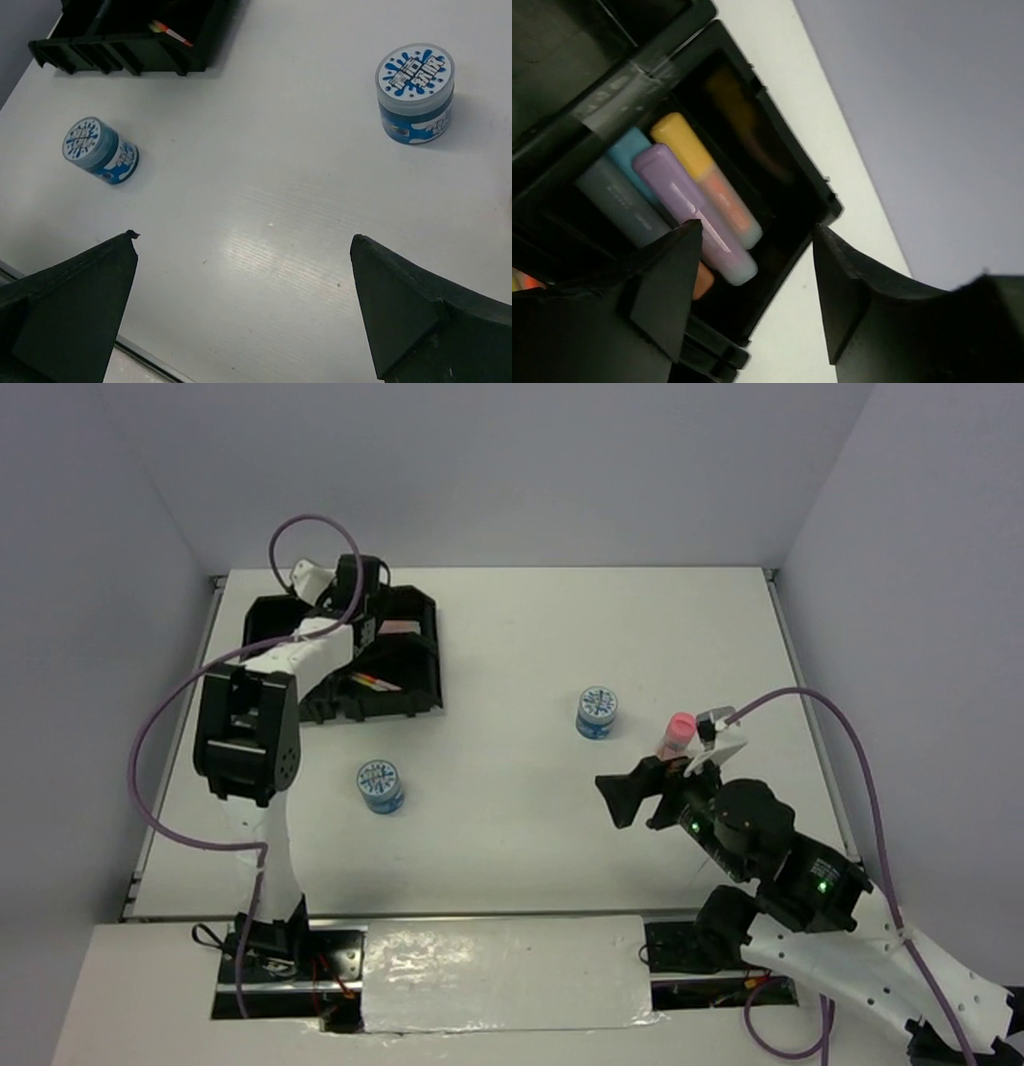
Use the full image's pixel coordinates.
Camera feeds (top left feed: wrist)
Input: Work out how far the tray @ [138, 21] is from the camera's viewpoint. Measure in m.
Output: 0.599
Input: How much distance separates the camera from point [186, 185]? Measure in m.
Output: 0.461
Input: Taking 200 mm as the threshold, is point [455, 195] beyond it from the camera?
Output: Yep.
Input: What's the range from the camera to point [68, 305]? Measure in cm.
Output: 9.7
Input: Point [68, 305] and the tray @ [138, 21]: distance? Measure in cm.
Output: 60.1
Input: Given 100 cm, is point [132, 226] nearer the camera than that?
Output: Yep.
